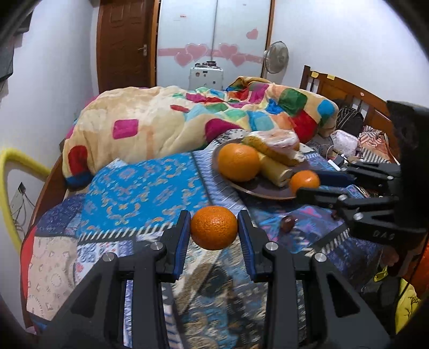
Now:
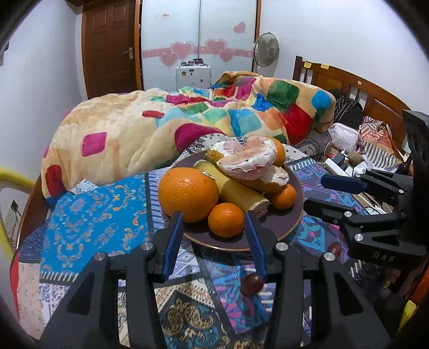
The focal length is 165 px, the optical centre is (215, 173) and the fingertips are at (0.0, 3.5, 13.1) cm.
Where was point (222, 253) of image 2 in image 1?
[263, 205]
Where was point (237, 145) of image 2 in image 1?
[268, 134]
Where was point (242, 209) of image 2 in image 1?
[274, 174]
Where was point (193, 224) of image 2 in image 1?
[246, 182]
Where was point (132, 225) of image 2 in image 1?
[188, 187]
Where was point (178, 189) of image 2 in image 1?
[235, 157]
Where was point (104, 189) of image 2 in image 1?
[153, 162]
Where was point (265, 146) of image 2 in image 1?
[291, 135]
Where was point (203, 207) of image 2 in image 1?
[253, 169]
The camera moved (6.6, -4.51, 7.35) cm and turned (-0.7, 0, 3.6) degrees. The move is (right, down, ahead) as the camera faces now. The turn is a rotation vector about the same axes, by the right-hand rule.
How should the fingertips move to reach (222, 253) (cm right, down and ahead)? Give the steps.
Match in image 1: (263, 205)
Lens distortion: too large to triangulate
Estimated depth ≈ 16.1 cm
Right of the camera ≈ 0.8 cm
Down from the camera ≈ 8.5 cm
Offset = (right, down, depth) - fingertips = (0.8, 8.5, 16.1) - (0.0, 3.5, 13.1) = (0.8, 5.0, 3.0) cm
Is that point where the fingertips would close? no
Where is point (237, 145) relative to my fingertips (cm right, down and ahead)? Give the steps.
Match in image 1: (268, 134)
Lens distortion: too large to triangulate
Estimated depth ≈ 22.2 cm
Right of the camera ≈ 3.1 cm
Down from the camera ≈ -3.7 cm
Offset = (right, down, depth) - fingertips = (3.1, -3.7, 22.2) - (0.0, 3.5, 13.1) = (3.1, -7.2, 9.1) cm
Is that point where the fingertips would close? no
